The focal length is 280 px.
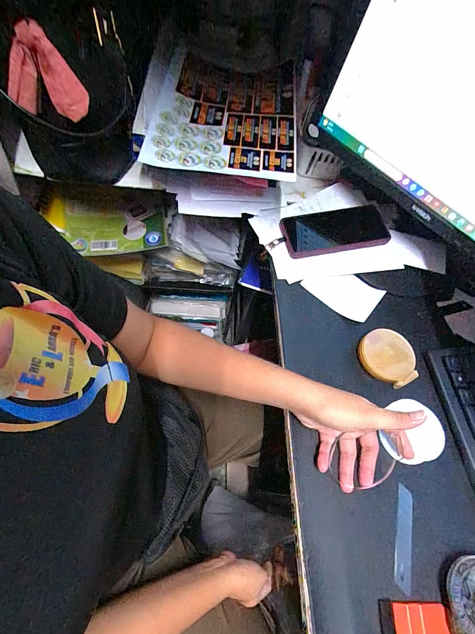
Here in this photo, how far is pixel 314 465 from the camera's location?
1.034 ft

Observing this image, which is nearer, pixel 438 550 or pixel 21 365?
pixel 21 365

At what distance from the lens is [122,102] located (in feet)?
1.500

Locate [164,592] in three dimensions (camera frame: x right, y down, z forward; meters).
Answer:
(-0.093, 0.350, 0.314)

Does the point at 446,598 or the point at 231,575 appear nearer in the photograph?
the point at 446,598

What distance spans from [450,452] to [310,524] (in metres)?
0.210

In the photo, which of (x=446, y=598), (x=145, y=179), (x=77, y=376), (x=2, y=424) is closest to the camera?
(x=2, y=424)

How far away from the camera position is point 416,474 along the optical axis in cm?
32.6

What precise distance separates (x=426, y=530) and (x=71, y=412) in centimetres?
38.8

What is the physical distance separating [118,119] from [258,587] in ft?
2.416

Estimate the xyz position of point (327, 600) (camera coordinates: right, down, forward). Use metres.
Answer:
(0.091, 0.286, 0.250)

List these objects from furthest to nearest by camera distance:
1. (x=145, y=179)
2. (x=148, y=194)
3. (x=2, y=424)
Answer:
(x=148, y=194) → (x=145, y=179) → (x=2, y=424)

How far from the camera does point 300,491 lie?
300mm

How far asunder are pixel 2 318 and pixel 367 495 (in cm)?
38.2

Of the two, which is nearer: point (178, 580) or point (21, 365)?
point (21, 365)

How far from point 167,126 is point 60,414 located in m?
0.448

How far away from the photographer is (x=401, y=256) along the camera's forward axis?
0.482m

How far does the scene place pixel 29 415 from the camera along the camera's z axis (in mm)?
162

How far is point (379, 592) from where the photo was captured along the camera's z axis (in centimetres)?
25.9

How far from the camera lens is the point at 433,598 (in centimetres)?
25.9

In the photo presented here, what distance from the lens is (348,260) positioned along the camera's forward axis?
476mm

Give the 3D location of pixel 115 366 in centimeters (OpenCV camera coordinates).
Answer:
(-9.9, 4.2, 22.5)

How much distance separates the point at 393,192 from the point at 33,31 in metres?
0.485
